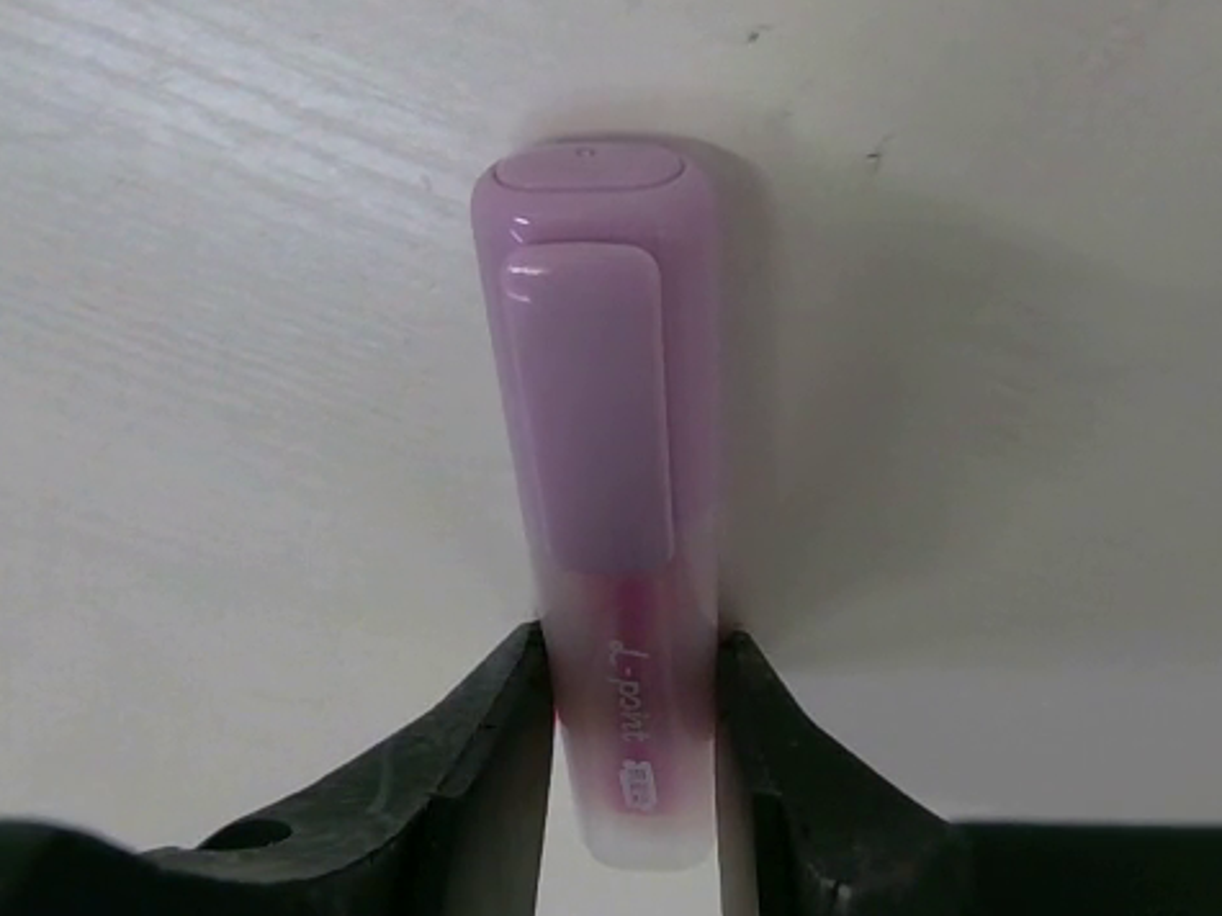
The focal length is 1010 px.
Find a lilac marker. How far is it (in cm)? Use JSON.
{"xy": [595, 232], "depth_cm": 9.3}
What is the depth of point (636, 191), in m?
0.09
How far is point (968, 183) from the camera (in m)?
0.10
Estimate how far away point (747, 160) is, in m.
0.10
